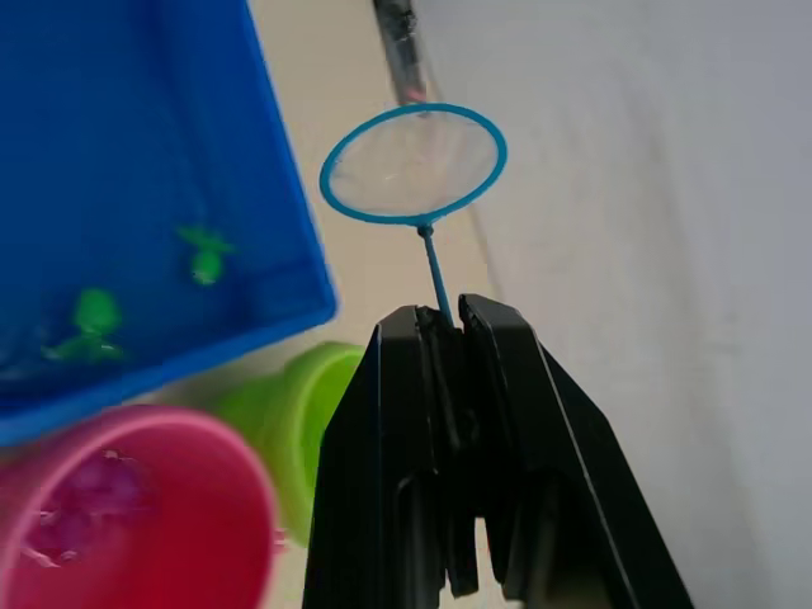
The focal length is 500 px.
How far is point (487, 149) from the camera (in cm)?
18.7
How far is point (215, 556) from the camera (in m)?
0.22
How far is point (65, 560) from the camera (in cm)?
21.0
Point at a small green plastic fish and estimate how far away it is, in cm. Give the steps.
Location: (207, 263)
Edge pixels: (202, 228), (219, 279)
Apparent size = √((219 − 202)² + (279 − 228)²) = 54 px
True size ≈ 3.3 cm
Depth = focal length × true size / apparent size = 500 × 3.3 / 54 = 30.6 cm
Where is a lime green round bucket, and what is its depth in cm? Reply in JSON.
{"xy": [281, 411], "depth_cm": 24.3}
